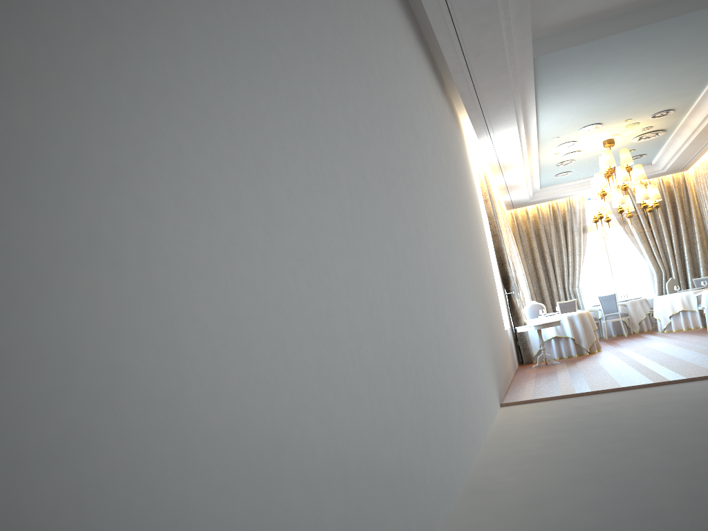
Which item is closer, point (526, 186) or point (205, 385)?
point (205, 385)

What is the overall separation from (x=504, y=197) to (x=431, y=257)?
39.7ft

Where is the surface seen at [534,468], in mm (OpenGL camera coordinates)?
(1233, -1384, -4182)

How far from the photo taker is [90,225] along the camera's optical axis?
111 centimetres

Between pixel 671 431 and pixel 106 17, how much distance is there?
469 cm

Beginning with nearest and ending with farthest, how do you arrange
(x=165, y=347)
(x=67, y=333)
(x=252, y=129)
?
1. (x=67, y=333)
2. (x=165, y=347)
3. (x=252, y=129)

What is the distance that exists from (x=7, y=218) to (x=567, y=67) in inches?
355

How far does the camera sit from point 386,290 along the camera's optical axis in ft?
10.2

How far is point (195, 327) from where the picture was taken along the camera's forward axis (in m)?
1.37

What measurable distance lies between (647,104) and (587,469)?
9226mm

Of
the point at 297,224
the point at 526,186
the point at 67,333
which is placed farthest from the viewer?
the point at 526,186

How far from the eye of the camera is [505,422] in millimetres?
6152

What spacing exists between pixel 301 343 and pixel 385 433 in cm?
86

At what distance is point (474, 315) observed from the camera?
662 centimetres

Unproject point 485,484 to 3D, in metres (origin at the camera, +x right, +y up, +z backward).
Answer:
(0.85, -1.43, -4.00)

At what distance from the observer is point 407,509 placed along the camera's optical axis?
2680mm

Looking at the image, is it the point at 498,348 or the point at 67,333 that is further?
the point at 498,348

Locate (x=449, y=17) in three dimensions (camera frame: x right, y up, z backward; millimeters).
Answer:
(962, 2507, -6202)

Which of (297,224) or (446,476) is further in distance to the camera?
(446,476)

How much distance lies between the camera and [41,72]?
1071 mm

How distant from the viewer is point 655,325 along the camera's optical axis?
56.2ft

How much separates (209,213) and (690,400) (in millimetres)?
5513

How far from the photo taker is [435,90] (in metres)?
7.55
